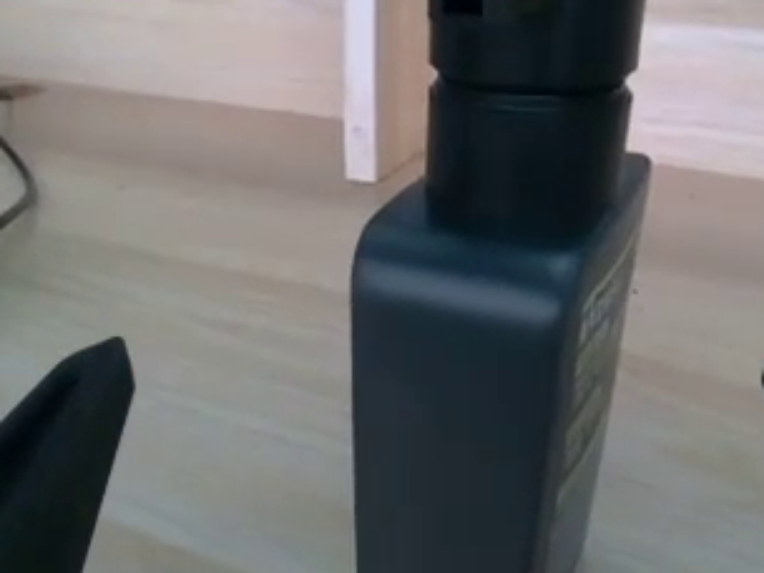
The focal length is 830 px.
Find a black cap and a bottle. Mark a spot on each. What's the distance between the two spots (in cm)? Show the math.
Black cap: at (534, 6), depth ≈ 10.0 cm
Bottle: at (493, 257), depth ≈ 11.1 cm
Difference across the image ≈ 2.9 cm
Depth difference = 11.1 - 10.0 = 1.1 cm
Total distance = √(difference across the image² + depth difference²) = √(2.9² + 1.1²) = 3.1 cm
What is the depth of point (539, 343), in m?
0.109
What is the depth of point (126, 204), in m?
0.397
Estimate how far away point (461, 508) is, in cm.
13.0
